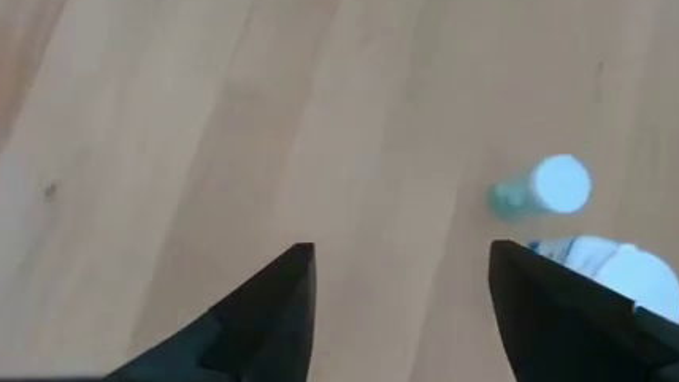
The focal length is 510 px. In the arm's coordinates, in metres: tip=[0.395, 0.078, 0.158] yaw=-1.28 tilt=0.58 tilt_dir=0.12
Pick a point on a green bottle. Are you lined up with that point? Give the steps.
Green bottle: pixel (544, 189)
Going straight down, the gripper lands at: (340, 280)
Gap right in the image ≈ 0.086 m
Gap up in the image ≈ 0.038 m
Image right, in the arm's axes = (cos(yaw), sin(yaw)) = (cos(-1.28), sin(-1.28)) = (0.287, -0.958)
Image up, in the arm's axes = (-sin(yaw), cos(yaw)) = (0.958, 0.287)
Move = gap right * image right + gap up * image up = 0.086 * (0.287, -0.958) + 0.038 * (0.958, 0.287) = (0.061, -0.071) m
New position = tip + move = (0.395, 0.078) + (0.061, -0.071) = (0.456, 0.007) m
Distance to move = sqrt(0.061^2 + (-0.071)^2) = 0.094 m
Lined up (within 0.02 m)? 0.094 >= 0.02, so no
